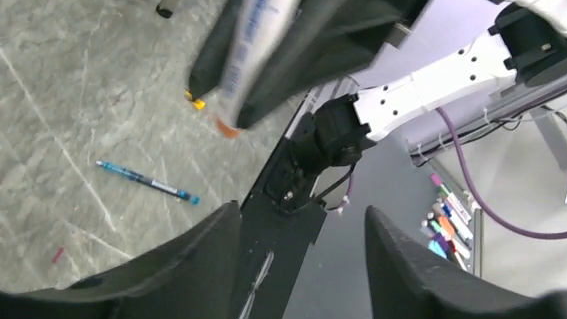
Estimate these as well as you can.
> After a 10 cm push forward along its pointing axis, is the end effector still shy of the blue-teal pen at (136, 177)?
Yes
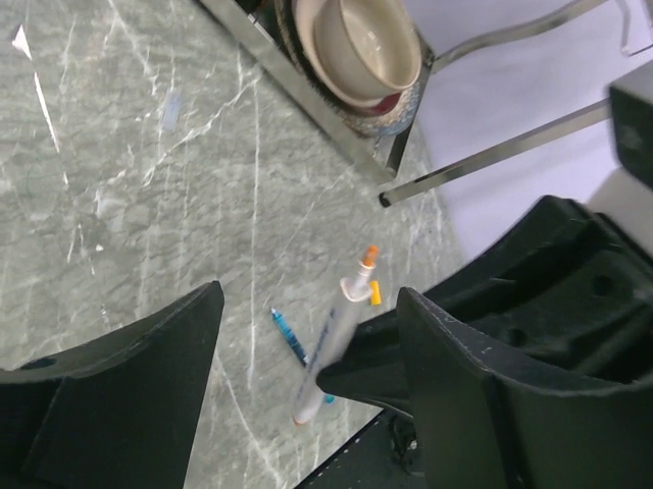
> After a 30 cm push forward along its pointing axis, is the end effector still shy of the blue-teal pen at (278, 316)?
No
